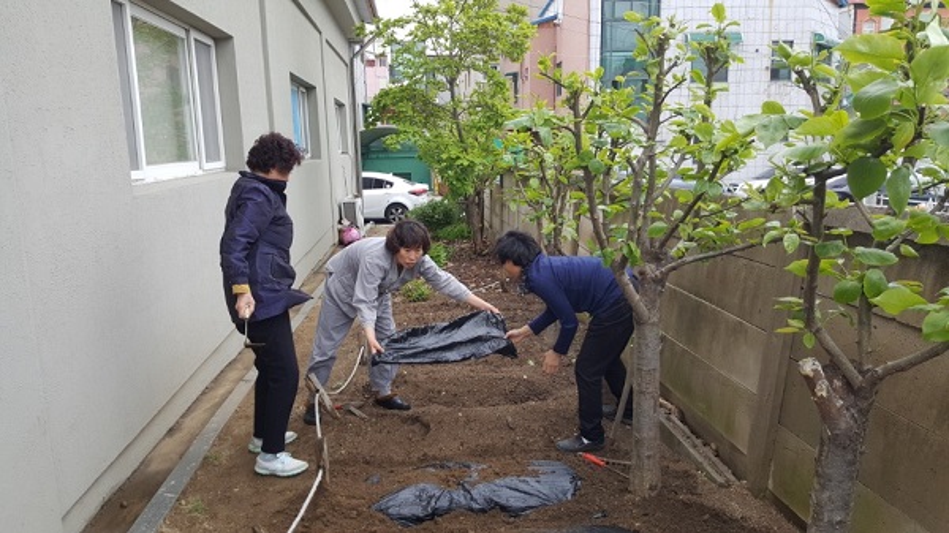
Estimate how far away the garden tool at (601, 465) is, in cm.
342.0
